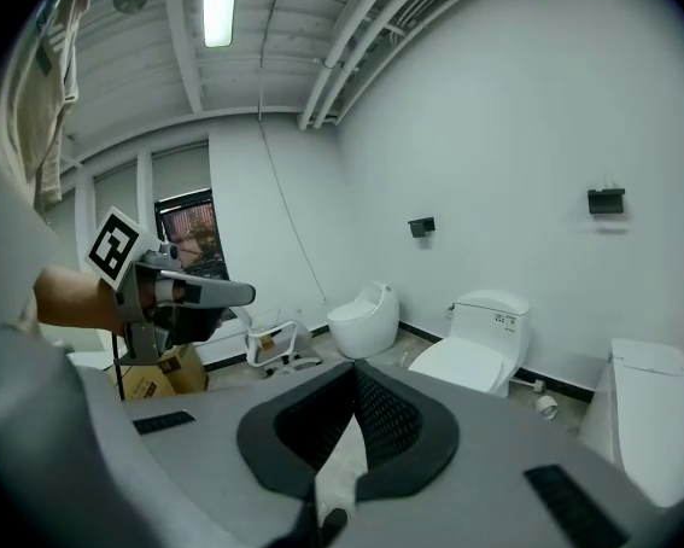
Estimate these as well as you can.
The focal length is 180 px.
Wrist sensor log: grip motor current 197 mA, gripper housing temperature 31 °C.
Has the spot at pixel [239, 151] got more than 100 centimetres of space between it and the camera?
Yep
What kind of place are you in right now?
You are in a white-walled indoor room with several toilets lined up on a grey floor.
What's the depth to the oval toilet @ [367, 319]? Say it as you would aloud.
One hundred forty-four centimetres
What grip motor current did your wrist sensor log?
197 mA
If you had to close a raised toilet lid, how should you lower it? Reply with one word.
Gently
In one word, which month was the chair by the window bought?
Unknown
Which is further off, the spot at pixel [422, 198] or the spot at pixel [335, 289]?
The spot at pixel [335, 289]
